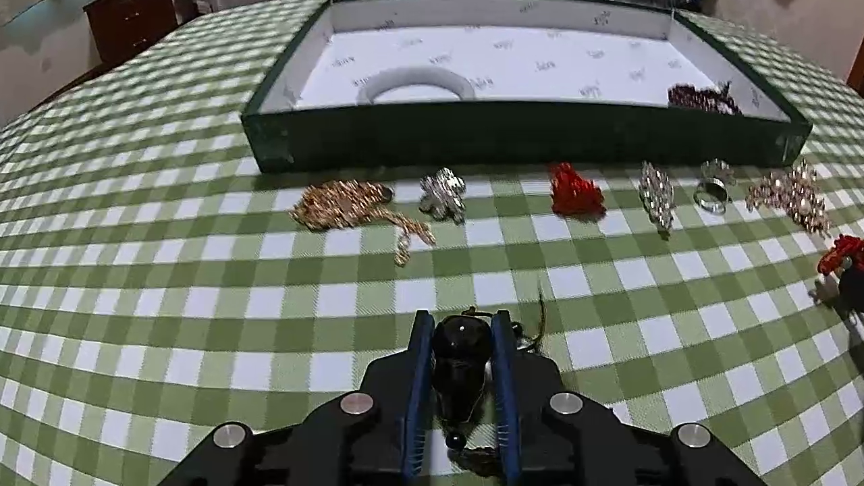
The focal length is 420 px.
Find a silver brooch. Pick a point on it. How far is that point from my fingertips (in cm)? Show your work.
Where the fingertips would meet: pixel (462, 330), depth ≈ 13.1 cm
Silver brooch: pixel (442, 190), depth ≈ 17.7 cm
Forward = object depth − fingertip depth = 17.7 − 13.1 = 4.6 cm
Right of the fingertips ≈ -0.8 cm
Down from the fingertips ≈ -4.8 cm
Distance = √(forward² + right² + down²) = √(4.6² + (-0.8)² + (-4.8)²) = 6.7 cm
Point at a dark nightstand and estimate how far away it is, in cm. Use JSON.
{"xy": [131, 19], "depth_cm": 133.7}
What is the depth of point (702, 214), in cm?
18.3
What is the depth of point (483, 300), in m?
0.15
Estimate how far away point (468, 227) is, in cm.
17.4
